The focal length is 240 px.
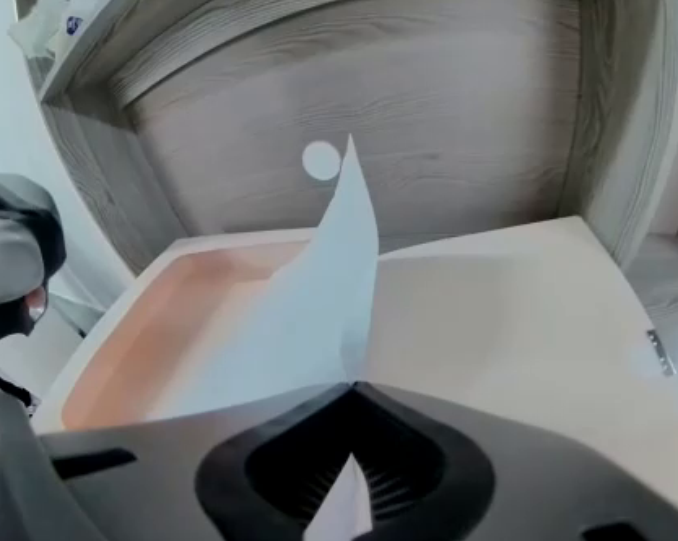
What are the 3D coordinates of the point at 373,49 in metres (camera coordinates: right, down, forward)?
(0.030, -0.222, 0.194)

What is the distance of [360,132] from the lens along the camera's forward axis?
10.15 inches

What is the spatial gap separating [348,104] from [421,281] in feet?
0.679

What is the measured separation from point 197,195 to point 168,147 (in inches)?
3.62

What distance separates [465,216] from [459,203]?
0.022m

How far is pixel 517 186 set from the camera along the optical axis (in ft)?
0.810

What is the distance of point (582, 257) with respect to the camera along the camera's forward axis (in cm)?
16.5

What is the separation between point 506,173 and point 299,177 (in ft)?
0.856

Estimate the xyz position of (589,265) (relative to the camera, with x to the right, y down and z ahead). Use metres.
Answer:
(0.222, -0.003, 0.157)

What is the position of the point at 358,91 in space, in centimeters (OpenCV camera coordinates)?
(1.8, -19.2, 22.8)

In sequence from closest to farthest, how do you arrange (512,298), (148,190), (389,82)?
(512,298)
(389,82)
(148,190)

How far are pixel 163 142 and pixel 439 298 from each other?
447 millimetres

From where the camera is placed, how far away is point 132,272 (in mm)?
344

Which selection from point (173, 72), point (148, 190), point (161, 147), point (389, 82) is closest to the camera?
point (389, 82)

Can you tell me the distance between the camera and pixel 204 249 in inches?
11.57

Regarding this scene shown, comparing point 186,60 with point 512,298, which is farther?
point 186,60

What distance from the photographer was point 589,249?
0.542 ft

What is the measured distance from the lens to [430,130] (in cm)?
23.7

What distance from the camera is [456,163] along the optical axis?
25.3 centimetres

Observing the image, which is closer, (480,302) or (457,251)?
(480,302)

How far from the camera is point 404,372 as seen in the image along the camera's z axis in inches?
7.02

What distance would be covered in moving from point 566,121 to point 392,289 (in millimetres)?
273

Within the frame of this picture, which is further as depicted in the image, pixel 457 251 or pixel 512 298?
pixel 457 251
